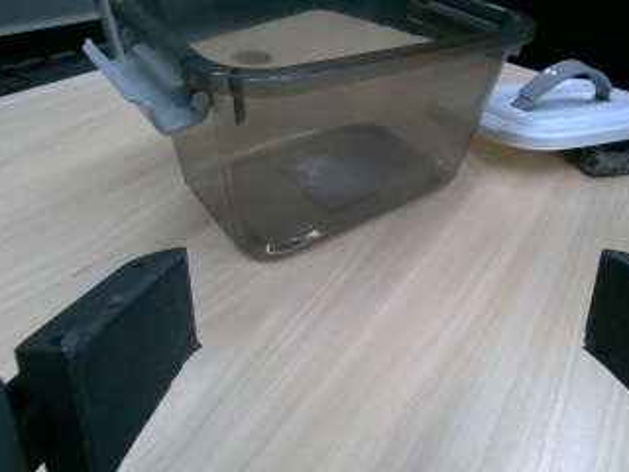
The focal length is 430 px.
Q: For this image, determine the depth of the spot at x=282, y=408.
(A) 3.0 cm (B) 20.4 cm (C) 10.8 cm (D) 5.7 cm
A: (B) 20.4 cm
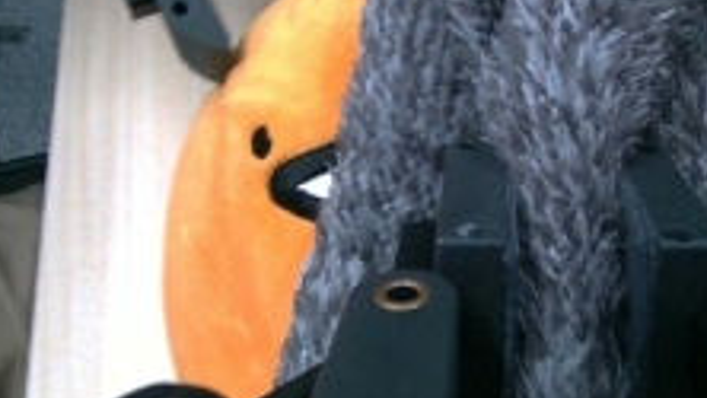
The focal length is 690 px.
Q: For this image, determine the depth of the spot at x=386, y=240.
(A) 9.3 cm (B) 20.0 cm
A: (A) 9.3 cm
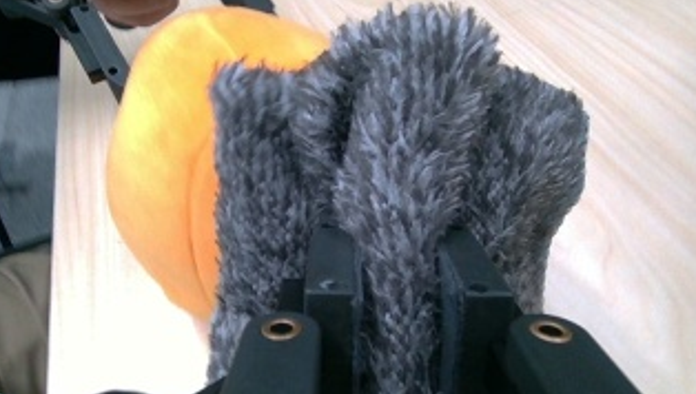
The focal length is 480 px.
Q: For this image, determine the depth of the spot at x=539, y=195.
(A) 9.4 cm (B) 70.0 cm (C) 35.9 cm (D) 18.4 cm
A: (A) 9.4 cm
